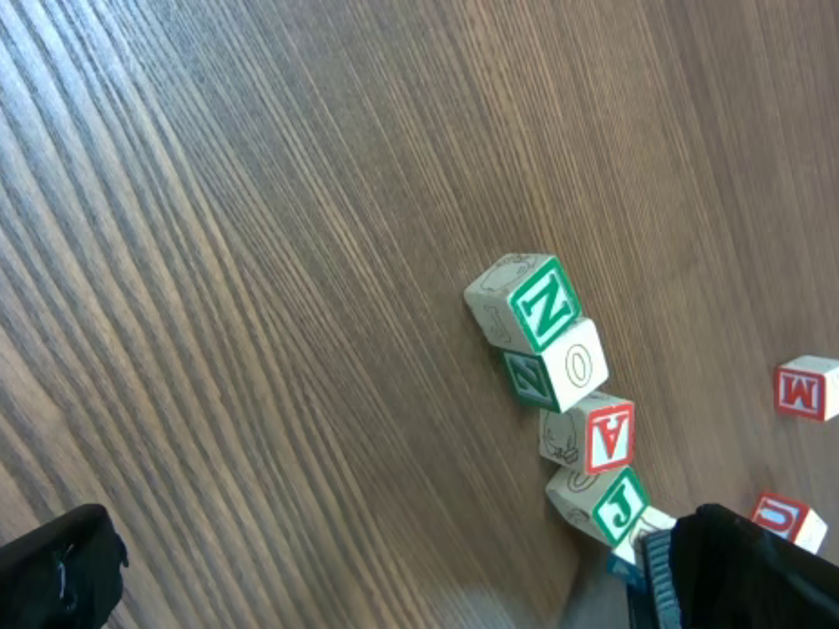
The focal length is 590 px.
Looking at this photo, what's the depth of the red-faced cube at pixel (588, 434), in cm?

Estimated at 25.1 centimetres.

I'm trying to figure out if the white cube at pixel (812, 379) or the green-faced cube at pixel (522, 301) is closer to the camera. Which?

the green-faced cube

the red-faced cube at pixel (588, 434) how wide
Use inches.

Somewhere near 1.6 inches.

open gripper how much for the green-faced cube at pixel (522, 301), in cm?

About 4.0 centimetres across.

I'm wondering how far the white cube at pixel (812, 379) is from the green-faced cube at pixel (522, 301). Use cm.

Somewhere around 24.1 centimetres.

